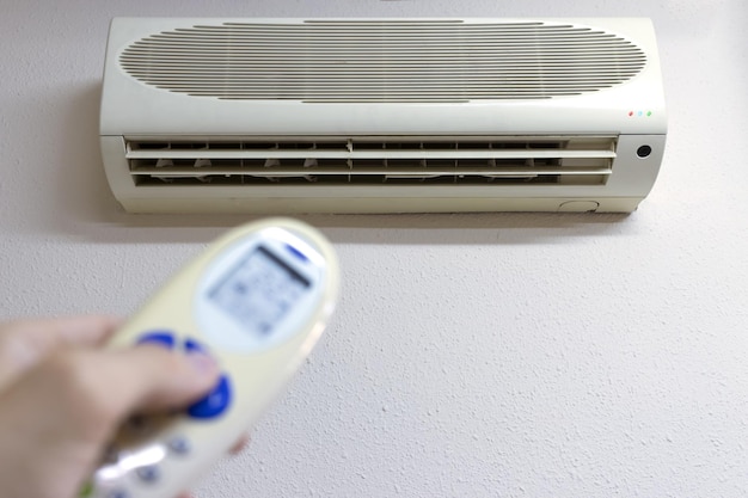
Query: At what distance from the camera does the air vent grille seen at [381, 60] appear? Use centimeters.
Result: 189.0 centimeters
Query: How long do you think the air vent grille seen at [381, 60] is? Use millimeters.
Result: 745 millimeters
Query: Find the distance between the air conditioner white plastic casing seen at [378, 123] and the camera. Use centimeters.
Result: 183.0 centimeters
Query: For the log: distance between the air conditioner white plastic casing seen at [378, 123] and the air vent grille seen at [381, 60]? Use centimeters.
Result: 11.4 centimeters
